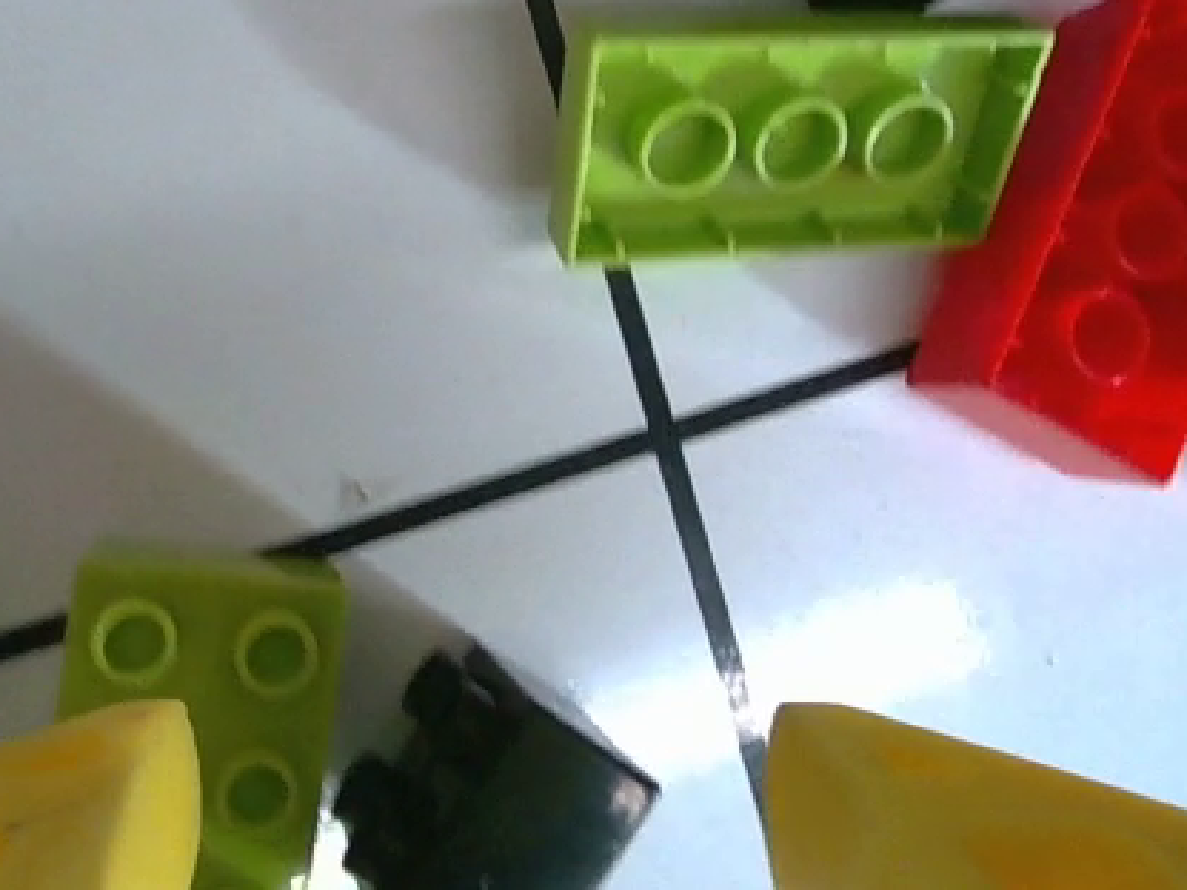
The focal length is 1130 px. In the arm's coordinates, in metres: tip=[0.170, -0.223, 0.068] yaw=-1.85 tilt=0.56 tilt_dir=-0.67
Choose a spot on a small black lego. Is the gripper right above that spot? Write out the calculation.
Small black lego: pixel (512, 834)
Going straight down, the gripper lands at: (369, 619)
Error right in the image ≈ 0.012 m
Error up in the image ≈ -0.019 m
Image right, in the arm's axes = (cos(yaw), sin(yaw)) = (cos(-1.85), sin(-1.85)) = (-0.276, -0.961)
Image up, in the arm's axes = (-sin(yaw), cos(yaw)) = (0.961, -0.276)
Move = error right · image right + error up · image up = 0.012 · (-0.276, -0.961) + (-0.019) · (0.961, -0.276) = (-0.022, -0.006) m
Target = tip + move = (0.170, -0.223) + (-0.022, -0.006) = (0.148, -0.229) m
Distance to move = √((-0.022)² + (-0.006)²) = 0.023 m
Lined up (within 0.02 m)? 0.023 ≥ 0.02, so no
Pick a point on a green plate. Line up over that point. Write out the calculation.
Green plate: pixel (797, 141)
Going straight down, the gripper lands at: (369, 619)
Error right in the image ≈ 0.057 m
Error up in the image ≈ 0.065 m
Image right, in the arm's axes = (cos(yaw), sin(yaw)) = (cos(-1.85), sin(-1.85)) = (-0.276, -0.961)
Image up, in the arm's axes = (-sin(yaw), cos(yaw)) = (0.961, -0.276)
Move = error right · image right + error up · image up = 0.057 · (-0.276, -0.961) + 0.065 · (0.961, -0.276) = (0.047, -0.073) m
Target = tip + move = (0.170, -0.223) + (0.047, -0.073) = (0.217, -0.296) m
Distance to move = √(0.047² + (-0.073)²) = 0.087 m
Lined up before moving (within 0.02 m)? 0.087 ≥ 0.02, so no
